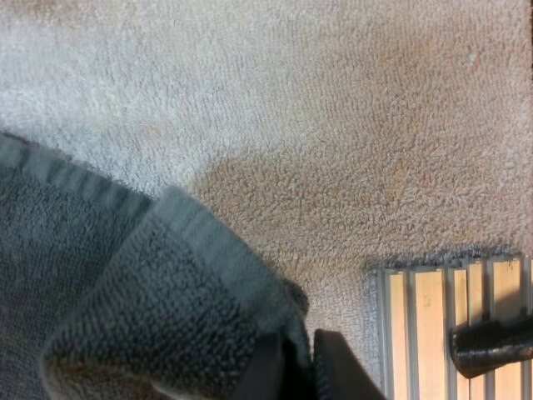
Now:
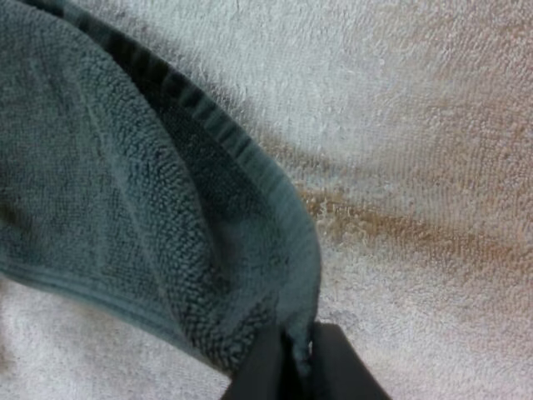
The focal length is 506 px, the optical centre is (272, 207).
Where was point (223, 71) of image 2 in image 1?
out of view
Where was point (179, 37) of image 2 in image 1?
out of view
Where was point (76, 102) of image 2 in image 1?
out of view
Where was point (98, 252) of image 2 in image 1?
out of view
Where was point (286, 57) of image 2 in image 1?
out of view
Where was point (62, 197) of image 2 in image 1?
out of view
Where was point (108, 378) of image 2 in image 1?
out of view
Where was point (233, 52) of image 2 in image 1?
out of view
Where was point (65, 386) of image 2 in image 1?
out of view
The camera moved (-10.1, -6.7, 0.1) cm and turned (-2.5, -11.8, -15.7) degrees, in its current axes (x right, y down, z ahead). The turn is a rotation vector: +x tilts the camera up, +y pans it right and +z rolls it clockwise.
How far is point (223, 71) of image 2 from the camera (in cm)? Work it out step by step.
In image 1: out of view, so can't triangulate
Estimated depth ≈ 24.8 cm
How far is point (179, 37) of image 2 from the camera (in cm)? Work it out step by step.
In image 1: out of view, so can't triangulate
Estimated depth ≈ 24.8 cm
